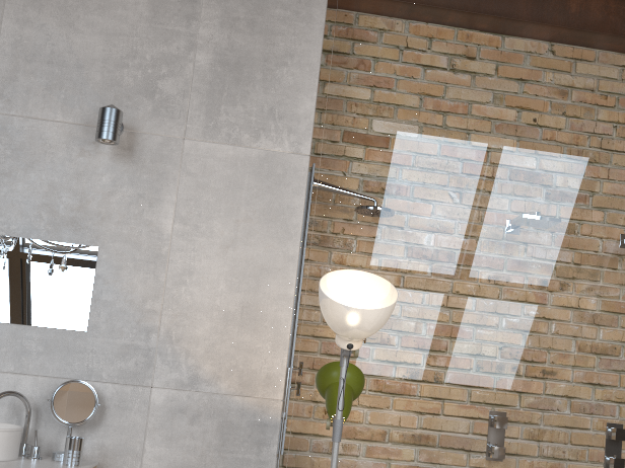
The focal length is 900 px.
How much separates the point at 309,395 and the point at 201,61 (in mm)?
1704

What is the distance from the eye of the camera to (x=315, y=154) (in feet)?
15.2

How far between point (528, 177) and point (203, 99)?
153cm

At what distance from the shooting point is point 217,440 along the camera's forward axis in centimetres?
394

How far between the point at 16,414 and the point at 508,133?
7.84 ft

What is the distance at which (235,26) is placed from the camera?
4249 millimetres

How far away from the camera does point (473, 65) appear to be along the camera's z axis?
3659mm

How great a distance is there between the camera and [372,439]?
3.38m

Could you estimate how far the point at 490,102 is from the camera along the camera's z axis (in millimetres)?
3640

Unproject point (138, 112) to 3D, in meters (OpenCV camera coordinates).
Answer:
(-0.79, -0.55, 4.14)

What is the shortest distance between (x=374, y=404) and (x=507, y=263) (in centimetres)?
77

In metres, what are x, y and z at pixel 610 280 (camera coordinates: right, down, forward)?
(1.20, 0.19, 3.57)

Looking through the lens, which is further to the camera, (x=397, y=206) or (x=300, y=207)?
(x=300, y=207)

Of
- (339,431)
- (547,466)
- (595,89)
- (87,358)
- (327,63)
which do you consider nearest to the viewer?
(339,431)

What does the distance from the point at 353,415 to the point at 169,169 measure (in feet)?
4.79

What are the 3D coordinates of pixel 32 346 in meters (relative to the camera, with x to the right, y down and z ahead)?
(-1.21, 0.49, 3.93)

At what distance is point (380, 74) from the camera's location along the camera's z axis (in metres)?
3.61

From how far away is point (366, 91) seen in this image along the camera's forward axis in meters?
3.60

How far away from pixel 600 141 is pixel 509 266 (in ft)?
2.15

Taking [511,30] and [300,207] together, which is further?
[300,207]

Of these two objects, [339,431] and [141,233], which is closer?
[339,431]

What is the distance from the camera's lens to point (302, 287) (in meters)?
4.51

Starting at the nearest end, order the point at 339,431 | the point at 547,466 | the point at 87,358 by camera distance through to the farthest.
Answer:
the point at 339,431 → the point at 547,466 → the point at 87,358
